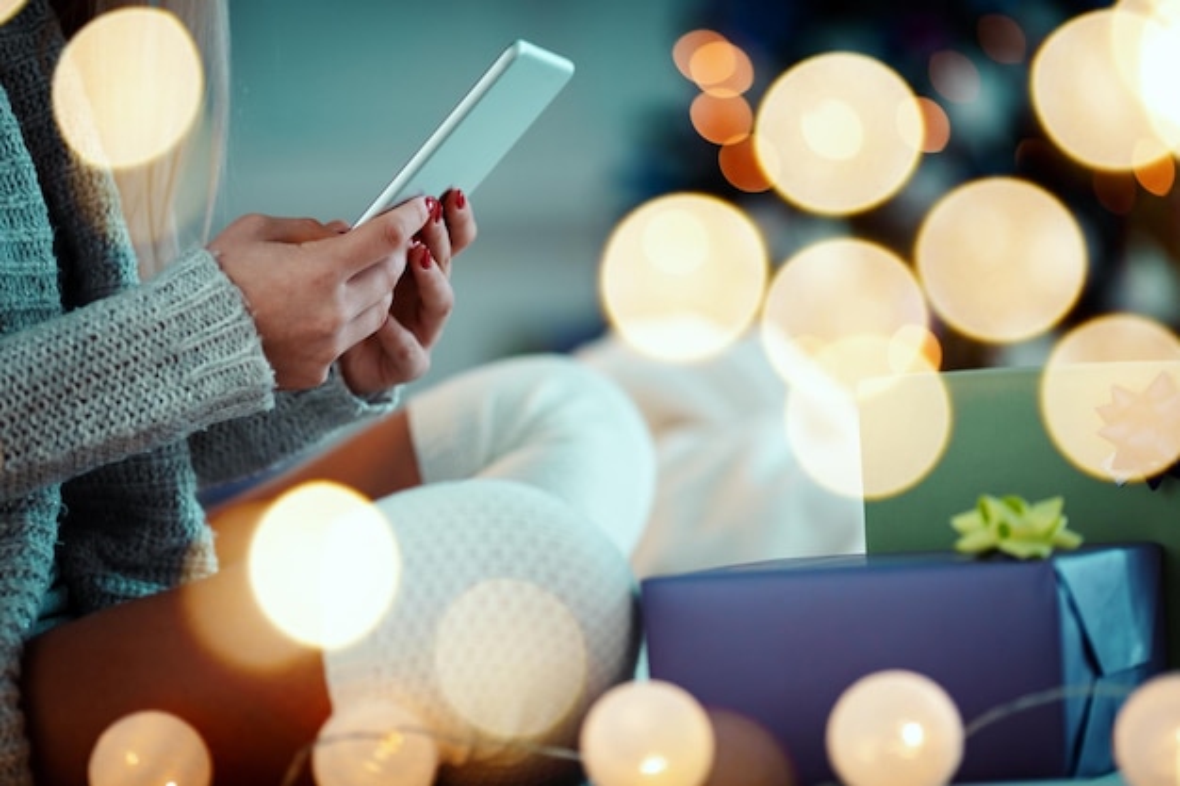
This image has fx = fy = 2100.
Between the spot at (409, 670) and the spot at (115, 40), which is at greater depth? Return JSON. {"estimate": "spot at (115, 40)"}
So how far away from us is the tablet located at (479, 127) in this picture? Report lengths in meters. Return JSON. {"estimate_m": 1.160}
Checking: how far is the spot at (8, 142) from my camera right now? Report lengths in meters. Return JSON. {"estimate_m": 1.160}
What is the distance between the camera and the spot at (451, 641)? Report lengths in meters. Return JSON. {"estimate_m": 1.045}
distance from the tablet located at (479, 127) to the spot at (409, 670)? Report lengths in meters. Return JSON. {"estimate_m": 0.309}
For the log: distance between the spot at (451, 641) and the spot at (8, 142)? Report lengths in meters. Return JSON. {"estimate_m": 0.382}
